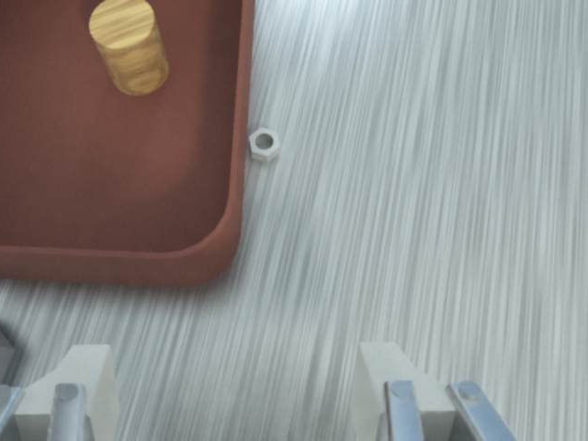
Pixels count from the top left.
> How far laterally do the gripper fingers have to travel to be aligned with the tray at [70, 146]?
75 mm left, roughly.
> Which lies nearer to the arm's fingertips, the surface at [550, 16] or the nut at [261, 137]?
The nut at [261, 137] sits closer.
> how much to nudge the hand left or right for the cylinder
It comes to 43 mm left.
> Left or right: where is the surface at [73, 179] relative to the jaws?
For the surface at [73, 179], it's left.
